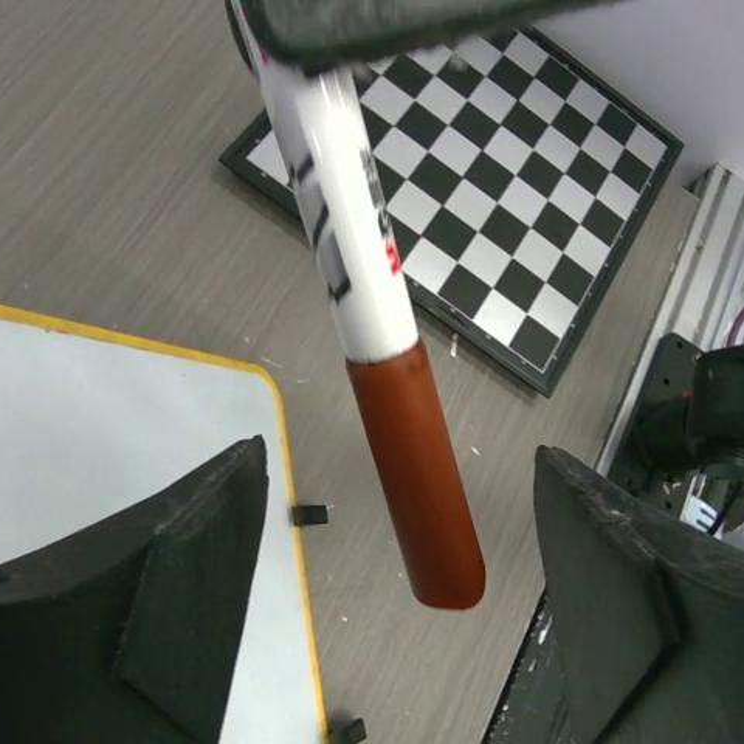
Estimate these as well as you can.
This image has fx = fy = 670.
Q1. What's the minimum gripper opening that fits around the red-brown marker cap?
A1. 0.4 inches.

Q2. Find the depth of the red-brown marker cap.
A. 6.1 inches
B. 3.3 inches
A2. B

